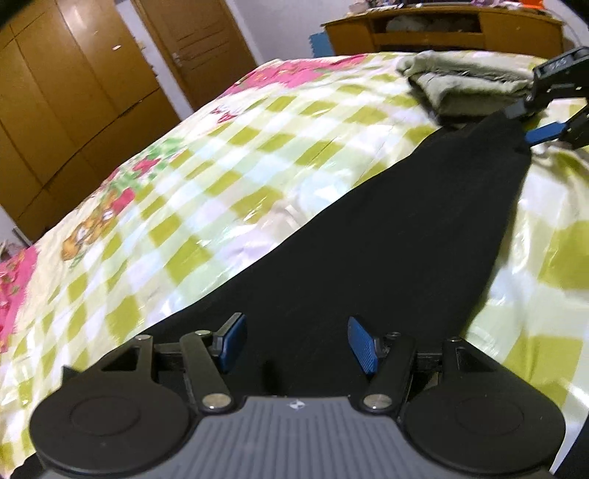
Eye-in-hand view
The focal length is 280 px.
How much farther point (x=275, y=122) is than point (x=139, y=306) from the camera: 203 mm.
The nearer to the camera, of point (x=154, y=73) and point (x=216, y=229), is point (x=216, y=229).
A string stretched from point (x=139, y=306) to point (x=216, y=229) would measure 131 mm.
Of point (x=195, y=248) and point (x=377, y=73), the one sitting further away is point (x=377, y=73).
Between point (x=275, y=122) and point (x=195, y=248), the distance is 311 mm.
